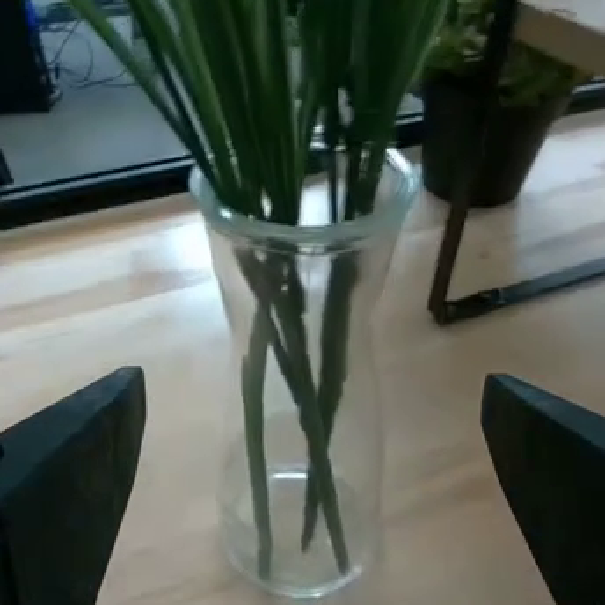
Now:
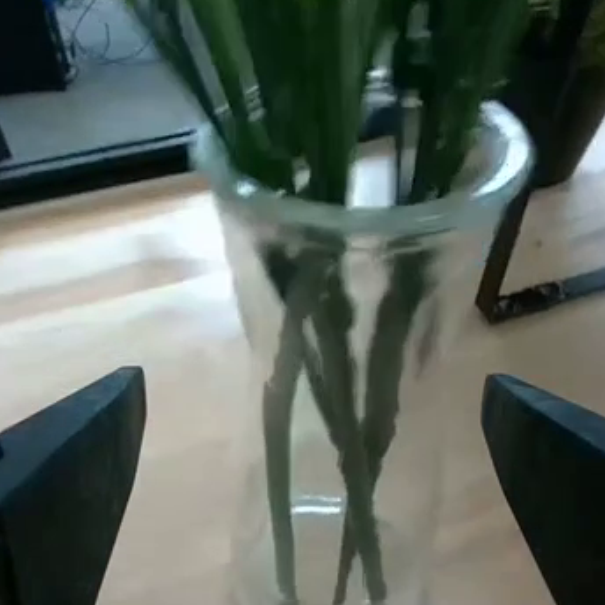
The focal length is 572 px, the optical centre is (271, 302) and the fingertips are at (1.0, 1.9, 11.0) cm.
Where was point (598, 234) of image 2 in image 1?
[539, 247]
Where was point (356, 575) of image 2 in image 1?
[320, 522]
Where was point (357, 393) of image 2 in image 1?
[314, 363]
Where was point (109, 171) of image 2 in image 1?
[103, 194]
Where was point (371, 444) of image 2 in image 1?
[324, 402]
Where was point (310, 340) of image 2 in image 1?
[274, 321]
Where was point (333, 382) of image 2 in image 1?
[292, 353]
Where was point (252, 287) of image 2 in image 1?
[232, 285]
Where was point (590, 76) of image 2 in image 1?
[515, 114]
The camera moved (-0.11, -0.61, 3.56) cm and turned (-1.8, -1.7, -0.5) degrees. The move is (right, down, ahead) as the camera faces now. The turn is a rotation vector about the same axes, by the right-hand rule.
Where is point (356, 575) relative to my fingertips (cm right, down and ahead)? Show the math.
In image 1: (320, 522)
Lens distortion: small
Corrected for the turn = (320, 522) rotated by (1.8, 1.7, 0.5) degrees = (335, 503)
Parallax in y = 503 - 575 = -72 px
Pixels from centre = 503 - 302 = 201 px
Depth = (focal length * move down - pixels from centre * move ahead) / parallax = (572 * (-0.61) - 201 * 3.56) / (-72) = (-348.92 - 715.56) / (-72) = -1064.48 / (-72) = 14.8 cm
Right of the camera = (x - centre x) * depth / focal length = (356 - 271) * 14.8 / 572 = 2.2 cm
Down from the camera = (y - centre y) * depth / focal length = (575 - 302) * 14.8 / 572 = 7.1 cm
From the fingertips = (right, down, depth) - fingertips = (2.2, 7.1, 14.8) - (1.0, 1.9, 11.0) = (1.2, 5.2, 3.8) cm
Would the fingertips close on that exact spot? no
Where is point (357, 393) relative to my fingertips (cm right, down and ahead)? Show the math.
In image 1: (314, 363)
Lens distortion: small
Corrected for the turn = (314, 363) rotated by (1.8, 1.7, 0.5) degrees = (331, 345)
Parallax in y = 345 - 393 = -48 px
Pixels from centre = 345 - 302 = 43 px
Depth = (focal length * move down - pixels from centre * move ahead) / parallax = (572 * (-0.61) - 43 * 3.56) / (-48) = (-348.92 - 153.08) / (-48) = -502 / (-48) = 10.5 cm
Right of the camera = (x - centre x) * depth / focal length = (357 - 271) * 10.5 / 572 = 1.6 cm
Down from the camera = (y - centre y) * depth / focal length = (393 - 302) * 10.5 / 572 = 1.7 cm
From the fingertips = (right, down, depth) - fingertips = (1.6, 1.7, 10.5) - (1.0, 1.9, 11.0) = (0.6, -0.2, -0.5) cm
Would the fingertips close on that exact spot? yes
